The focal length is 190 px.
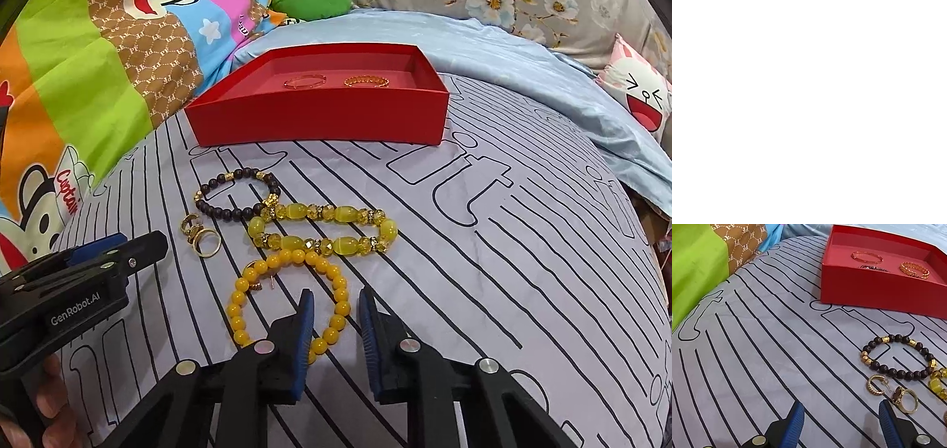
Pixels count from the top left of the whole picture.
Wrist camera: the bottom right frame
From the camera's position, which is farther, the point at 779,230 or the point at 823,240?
the point at 779,230

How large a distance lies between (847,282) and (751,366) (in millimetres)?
126

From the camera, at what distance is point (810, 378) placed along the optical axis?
0.146m

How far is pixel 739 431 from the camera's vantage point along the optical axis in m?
0.115

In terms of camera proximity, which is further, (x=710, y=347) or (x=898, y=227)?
(x=898, y=227)

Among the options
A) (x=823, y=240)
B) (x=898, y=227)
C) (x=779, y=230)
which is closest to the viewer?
(x=823, y=240)

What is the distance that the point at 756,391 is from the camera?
138mm

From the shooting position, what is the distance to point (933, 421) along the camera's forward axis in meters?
0.113

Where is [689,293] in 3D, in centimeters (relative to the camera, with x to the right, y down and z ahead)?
(-17.2, -6.3, 22.1)

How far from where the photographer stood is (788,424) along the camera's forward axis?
0.087 m

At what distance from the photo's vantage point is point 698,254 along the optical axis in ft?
0.749

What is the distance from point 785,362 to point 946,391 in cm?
14.4

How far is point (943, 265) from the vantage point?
0.293 metres

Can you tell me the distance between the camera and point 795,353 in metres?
0.164

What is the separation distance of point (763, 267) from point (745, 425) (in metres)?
0.247

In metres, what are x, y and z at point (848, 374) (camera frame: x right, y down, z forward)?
(0.031, 0.032, 0.148)

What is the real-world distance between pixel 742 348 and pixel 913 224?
2.672 feet

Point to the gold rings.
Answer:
(904, 399)
